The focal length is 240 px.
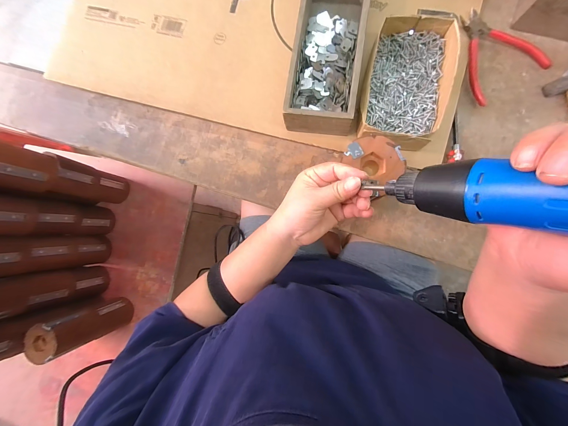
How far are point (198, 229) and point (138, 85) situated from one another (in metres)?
0.426

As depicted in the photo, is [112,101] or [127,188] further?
[127,188]

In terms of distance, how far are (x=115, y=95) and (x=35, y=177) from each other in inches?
9.05

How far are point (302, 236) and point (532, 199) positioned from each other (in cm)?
18.4

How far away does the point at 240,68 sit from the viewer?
1.391 feet

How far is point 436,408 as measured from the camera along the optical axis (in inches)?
6.00

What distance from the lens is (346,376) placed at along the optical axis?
16.5cm

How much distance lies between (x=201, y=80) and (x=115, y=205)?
50.6 cm

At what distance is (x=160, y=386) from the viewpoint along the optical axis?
7.37 inches

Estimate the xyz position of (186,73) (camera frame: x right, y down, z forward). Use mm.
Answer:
(-175, -251, 432)

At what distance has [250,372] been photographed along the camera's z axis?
160 mm

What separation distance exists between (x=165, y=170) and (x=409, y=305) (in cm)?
42.9

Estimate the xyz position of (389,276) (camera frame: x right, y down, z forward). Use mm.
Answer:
(183, 110, 419)

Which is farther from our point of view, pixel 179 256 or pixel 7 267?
pixel 179 256

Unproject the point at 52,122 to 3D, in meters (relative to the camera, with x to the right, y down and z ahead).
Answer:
(-0.450, -0.175, 0.467)

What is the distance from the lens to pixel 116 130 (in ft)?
1.490

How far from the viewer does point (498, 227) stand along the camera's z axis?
0.503ft

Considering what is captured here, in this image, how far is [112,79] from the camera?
1.429 feet

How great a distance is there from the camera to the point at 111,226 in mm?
690

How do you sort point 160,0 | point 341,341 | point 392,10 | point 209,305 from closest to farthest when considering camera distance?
point 341,341 → point 209,305 → point 392,10 → point 160,0

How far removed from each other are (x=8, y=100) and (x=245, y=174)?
1.701 feet

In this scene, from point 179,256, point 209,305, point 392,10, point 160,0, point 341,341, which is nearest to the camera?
point 341,341
